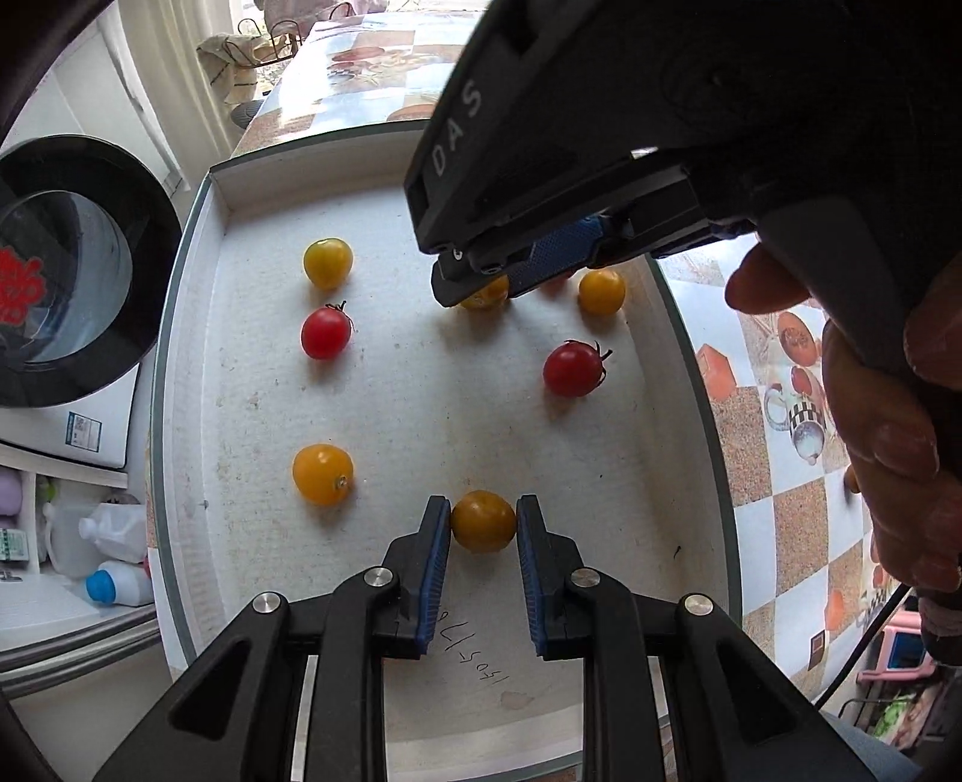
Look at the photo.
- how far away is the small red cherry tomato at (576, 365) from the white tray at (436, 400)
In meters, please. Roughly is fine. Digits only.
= 0.05
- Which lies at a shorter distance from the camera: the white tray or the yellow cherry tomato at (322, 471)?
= yellow cherry tomato
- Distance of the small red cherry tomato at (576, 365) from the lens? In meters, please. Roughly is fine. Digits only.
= 0.13
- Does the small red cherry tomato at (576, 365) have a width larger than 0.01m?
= Yep.
